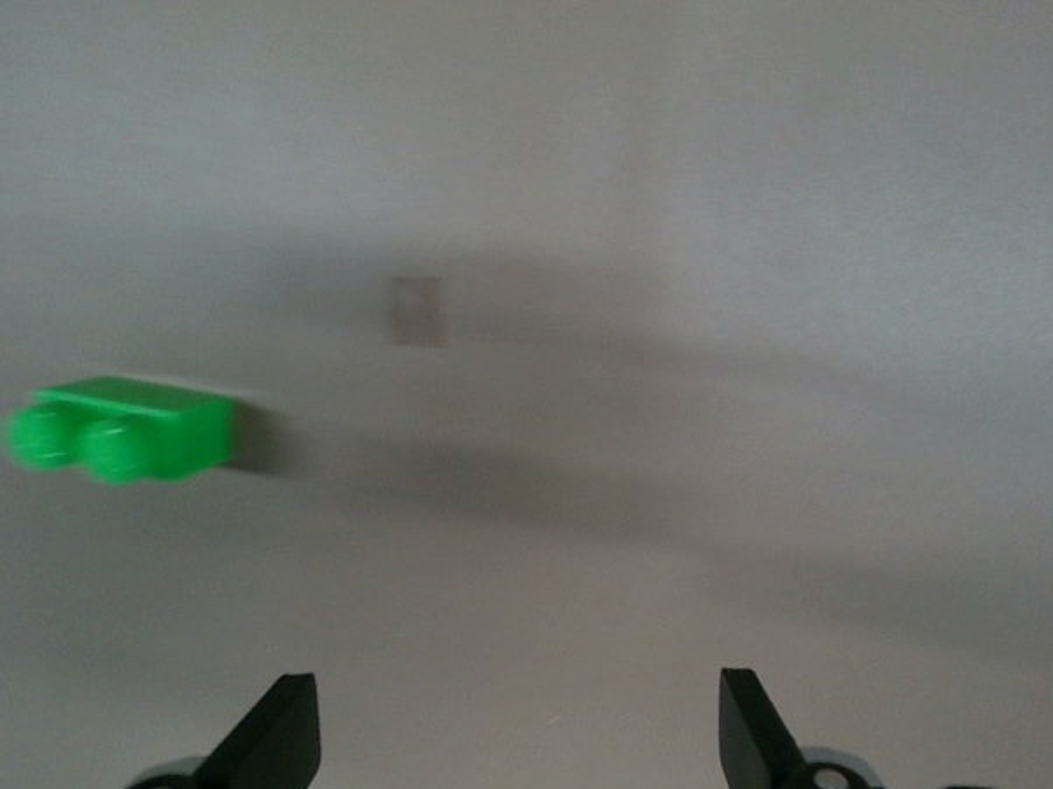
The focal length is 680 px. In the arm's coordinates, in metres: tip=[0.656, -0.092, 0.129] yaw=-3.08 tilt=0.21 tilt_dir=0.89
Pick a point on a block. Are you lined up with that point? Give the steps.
Block: at (130, 429)
Spot straight below the gripper: (587, 490)
Gap right in the picture: about -0.179 m
Gap up in the picture: about 0.037 m
Picture right, in the arm's axes = (cos(yaw), sin(yaw)) = (cos(-3.08), sin(-3.08)) = (-0.998, -0.062)
Picture up, in the arm's axes = (-sin(yaw), cos(yaw)) = (0.062, -0.998)
Move = gap right * picture right + gap up * picture up = -0.179 * (-0.998, -0.062) + 0.037 * (0.062, -0.998) = (0.181, -0.026) m
Goal = tip + move = (0.656, -0.092) + (0.181, -0.026) = (0.837, -0.118) m
Distance to move = sqrt(0.181^2 + (-0.026)^2) = 0.183 m
Lined up (within 0.02 m)? 0.183 >= 0.02, so no
